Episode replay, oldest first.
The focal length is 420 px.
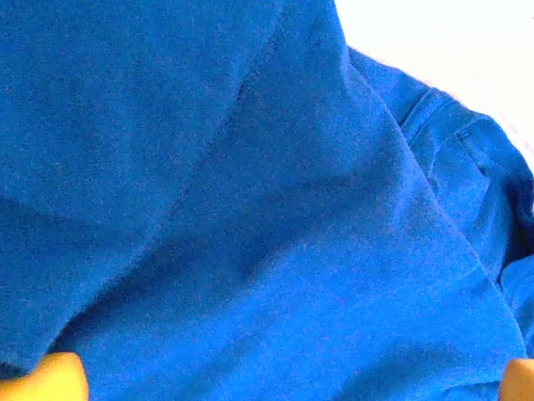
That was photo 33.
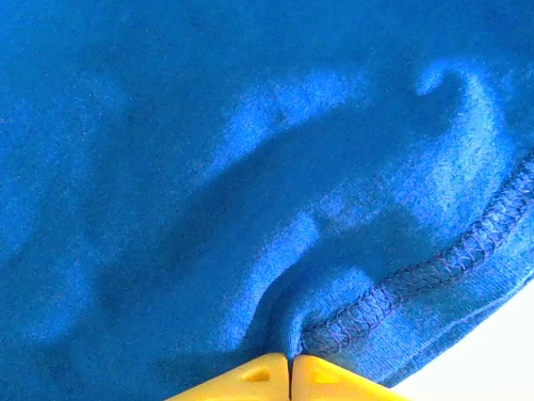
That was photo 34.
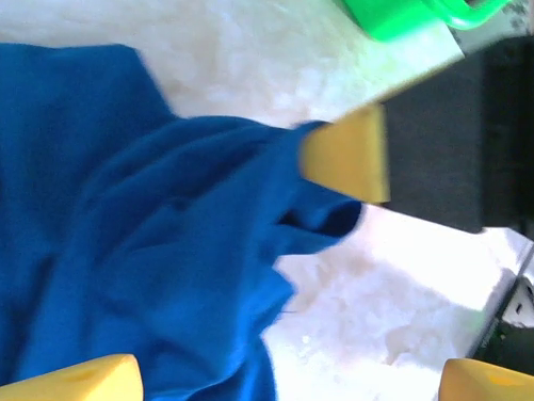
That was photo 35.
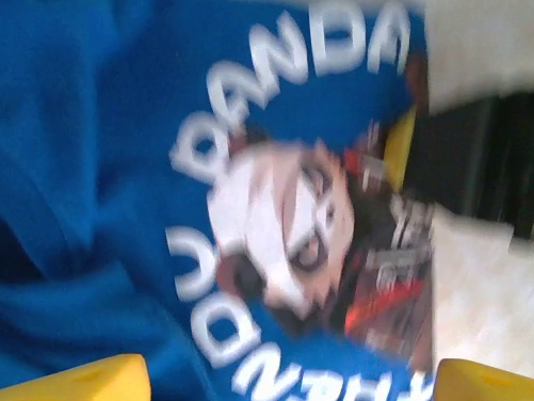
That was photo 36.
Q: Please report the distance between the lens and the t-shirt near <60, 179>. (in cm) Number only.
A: 16.6
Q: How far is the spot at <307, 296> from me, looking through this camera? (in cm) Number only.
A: 20.3
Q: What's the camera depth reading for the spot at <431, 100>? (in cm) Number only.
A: 25.7
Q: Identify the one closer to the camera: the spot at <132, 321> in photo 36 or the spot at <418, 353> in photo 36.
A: spot at <132, 321> in photo 36
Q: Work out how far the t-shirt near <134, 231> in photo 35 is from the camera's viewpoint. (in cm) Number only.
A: 19.8
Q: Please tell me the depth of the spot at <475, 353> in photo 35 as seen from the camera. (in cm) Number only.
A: 41.1
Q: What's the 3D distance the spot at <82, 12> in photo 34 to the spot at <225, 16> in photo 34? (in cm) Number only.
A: 3.6
